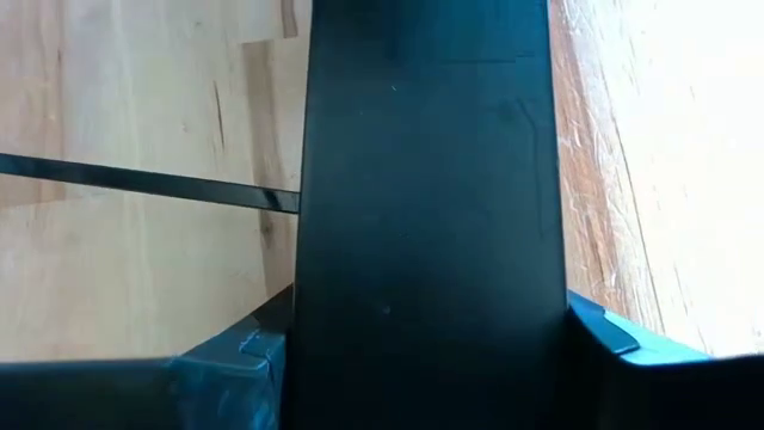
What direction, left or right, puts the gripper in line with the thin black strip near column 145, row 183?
left
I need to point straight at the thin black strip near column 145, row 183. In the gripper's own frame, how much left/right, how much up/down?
left 8.9 cm; up 2.1 cm
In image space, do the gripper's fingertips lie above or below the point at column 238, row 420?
above
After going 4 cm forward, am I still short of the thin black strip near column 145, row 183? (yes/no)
no
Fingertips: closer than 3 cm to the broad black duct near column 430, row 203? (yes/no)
no
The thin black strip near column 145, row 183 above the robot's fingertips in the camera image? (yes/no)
yes
